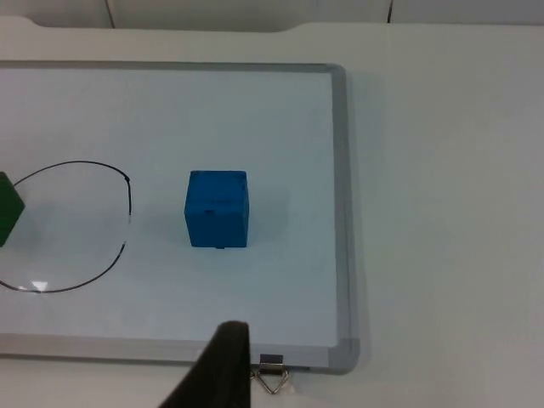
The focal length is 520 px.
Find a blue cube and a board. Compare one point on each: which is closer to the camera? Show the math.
Blue cube: at (218, 210), depth ≈ 42.2 cm
Board: at (339, 170), depth ≈ 52.4 cm
Compare the depths: 42.2 < 52.4
Answer: blue cube
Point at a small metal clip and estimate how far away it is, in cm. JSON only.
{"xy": [272, 374], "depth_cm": 39.2}
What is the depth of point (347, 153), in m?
0.54
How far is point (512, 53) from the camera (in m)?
0.65
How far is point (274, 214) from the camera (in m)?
0.49
